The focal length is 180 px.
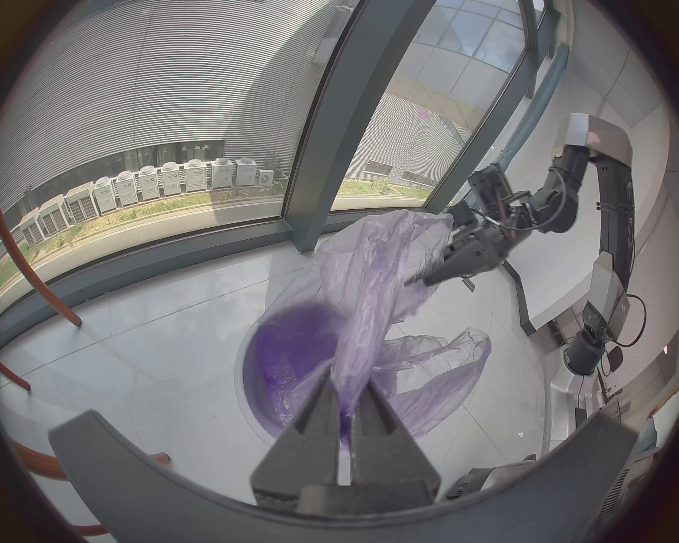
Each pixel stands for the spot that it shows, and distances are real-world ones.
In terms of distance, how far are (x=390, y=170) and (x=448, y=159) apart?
29.24 inches

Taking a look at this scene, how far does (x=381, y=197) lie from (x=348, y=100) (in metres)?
0.769

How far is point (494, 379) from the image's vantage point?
635mm

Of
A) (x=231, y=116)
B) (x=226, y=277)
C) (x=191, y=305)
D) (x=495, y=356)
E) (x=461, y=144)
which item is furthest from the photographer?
(x=461, y=144)

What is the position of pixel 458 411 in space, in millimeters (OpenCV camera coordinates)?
(418, 495, 478)

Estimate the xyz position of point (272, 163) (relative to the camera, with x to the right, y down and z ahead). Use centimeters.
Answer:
(-20.6, -33.1, 49.7)

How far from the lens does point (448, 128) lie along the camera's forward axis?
2.915 ft

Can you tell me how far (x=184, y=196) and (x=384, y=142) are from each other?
0.812m

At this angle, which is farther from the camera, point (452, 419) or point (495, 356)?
point (495, 356)

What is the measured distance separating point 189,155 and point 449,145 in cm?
150.4

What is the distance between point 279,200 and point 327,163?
10.10 inches

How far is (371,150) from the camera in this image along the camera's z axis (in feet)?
2.371

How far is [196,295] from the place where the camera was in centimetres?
42.6

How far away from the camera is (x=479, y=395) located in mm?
552

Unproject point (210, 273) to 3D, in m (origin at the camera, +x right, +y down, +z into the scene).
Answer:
(-0.388, 0.006, 0.485)

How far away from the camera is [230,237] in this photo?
1.757 feet

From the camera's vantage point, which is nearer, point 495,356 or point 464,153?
point 495,356

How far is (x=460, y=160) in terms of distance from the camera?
4.172 ft

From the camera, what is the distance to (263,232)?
1.992 ft

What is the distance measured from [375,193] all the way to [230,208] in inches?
30.06

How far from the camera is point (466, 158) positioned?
4.060 ft

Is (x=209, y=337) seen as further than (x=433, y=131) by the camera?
No

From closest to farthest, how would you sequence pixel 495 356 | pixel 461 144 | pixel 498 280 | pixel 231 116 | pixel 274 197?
pixel 231 116 < pixel 274 197 < pixel 495 356 < pixel 461 144 < pixel 498 280
